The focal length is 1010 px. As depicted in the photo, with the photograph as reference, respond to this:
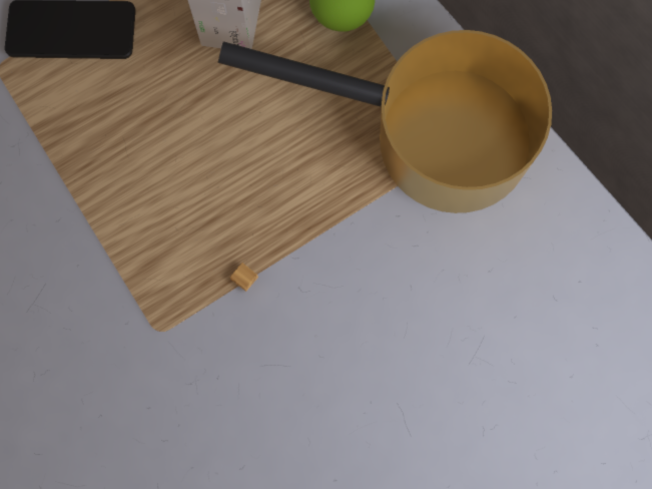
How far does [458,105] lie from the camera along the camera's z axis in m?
1.10

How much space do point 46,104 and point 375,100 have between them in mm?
370

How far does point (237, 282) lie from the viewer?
3.420 ft

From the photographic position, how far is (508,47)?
102.0 centimetres

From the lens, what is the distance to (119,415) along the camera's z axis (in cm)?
102.7

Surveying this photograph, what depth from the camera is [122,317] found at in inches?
41.37

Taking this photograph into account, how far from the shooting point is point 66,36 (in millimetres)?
1115

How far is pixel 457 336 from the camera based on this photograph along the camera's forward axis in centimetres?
104.4

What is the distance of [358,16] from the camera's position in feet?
3.53

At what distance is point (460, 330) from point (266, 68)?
0.33m

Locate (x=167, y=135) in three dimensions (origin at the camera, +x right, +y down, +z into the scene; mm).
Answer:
(-172, -118, 1095)

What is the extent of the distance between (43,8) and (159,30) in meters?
0.13

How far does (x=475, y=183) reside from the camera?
1076 mm

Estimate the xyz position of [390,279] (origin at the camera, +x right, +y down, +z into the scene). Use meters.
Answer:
(0.067, 0.036, 1.058)

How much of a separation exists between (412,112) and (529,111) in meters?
0.12

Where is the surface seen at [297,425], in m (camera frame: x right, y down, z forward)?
(-0.028, 0.183, 1.024)
